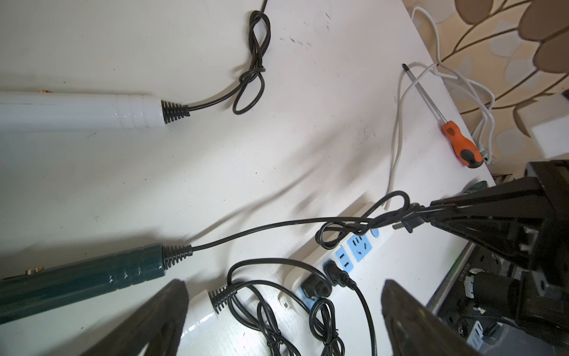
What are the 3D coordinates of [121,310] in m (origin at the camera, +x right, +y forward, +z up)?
(-0.168, 0.206, -0.130)

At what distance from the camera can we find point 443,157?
42.0 cm

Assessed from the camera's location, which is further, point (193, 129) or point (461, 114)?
point (461, 114)

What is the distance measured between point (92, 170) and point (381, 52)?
0.501 meters

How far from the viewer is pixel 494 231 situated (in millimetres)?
200

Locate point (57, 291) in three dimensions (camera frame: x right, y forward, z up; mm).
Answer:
(-188, 165, -89)

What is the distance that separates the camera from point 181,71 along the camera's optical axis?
0.260m

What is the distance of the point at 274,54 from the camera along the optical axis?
0.313 meters

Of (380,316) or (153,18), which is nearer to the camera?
(153,18)

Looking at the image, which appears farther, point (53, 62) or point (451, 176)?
point (451, 176)

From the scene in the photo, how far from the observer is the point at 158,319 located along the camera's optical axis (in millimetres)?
75

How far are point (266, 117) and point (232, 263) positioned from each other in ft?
0.632

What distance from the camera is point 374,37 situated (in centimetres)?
40.1

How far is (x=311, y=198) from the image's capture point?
0.981 feet

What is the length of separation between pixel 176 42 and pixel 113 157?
0.525ft

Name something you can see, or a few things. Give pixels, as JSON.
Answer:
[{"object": "cord", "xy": [247, 233]}]

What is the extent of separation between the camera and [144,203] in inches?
8.88

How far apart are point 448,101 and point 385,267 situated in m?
0.387
